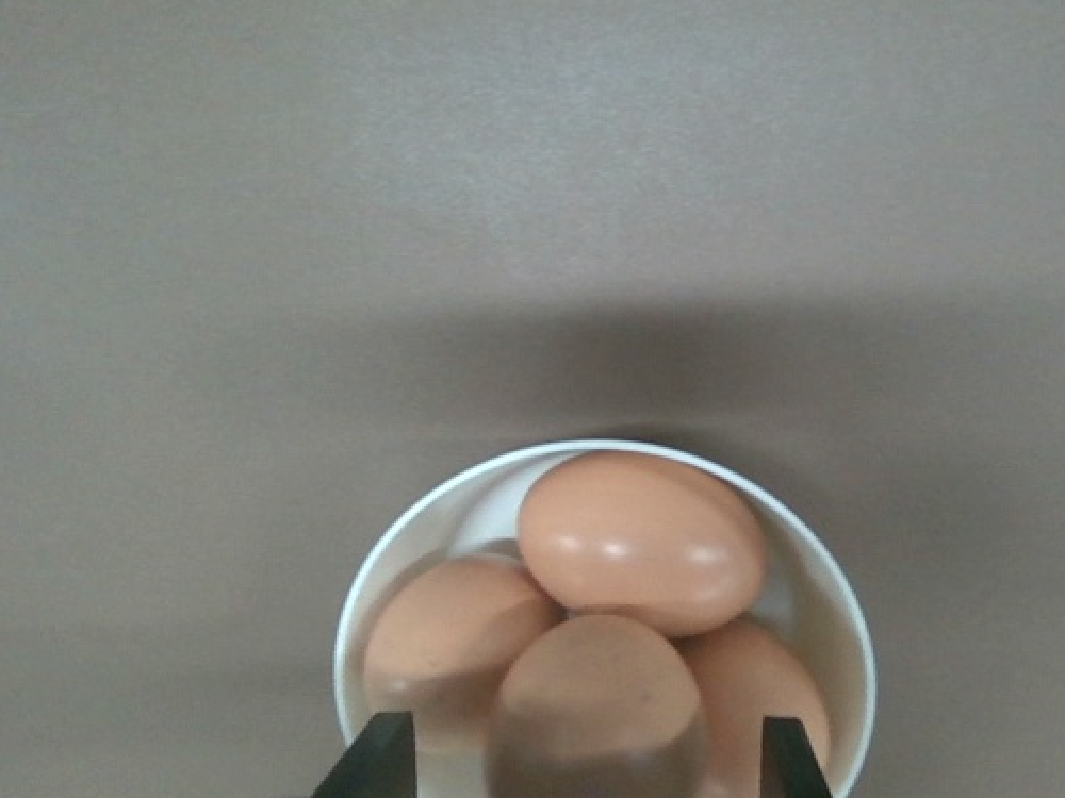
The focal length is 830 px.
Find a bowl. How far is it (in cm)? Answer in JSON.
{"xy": [465, 516], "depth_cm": 20.0}
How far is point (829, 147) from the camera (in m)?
0.193
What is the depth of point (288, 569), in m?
0.224
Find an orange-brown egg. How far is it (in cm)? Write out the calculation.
Position in the image: (597, 728)
Endpoints: (486, 757), (703, 757)
Size in pixels = 703 - 486 = 217 px
True size ~ 4.3 cm
Depth = focal length * true size / size in pixels = 830 * 4.3 / 217 = 16.4 cm
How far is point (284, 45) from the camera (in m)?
0.190
